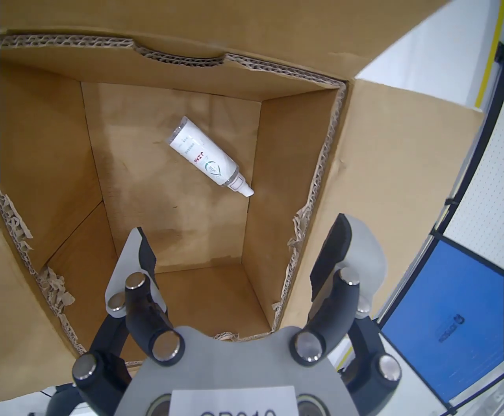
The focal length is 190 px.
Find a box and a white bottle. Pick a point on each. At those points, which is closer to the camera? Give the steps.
Box: at (294, 143), depth ≈ 19.0 cm
White bottle: at (188, 139), depth ≈ 22.3 cm
Compare the depths: 19.0 < 22.3
Answer: box
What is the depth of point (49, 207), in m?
0.15
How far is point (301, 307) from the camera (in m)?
0.23
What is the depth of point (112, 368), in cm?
6.5
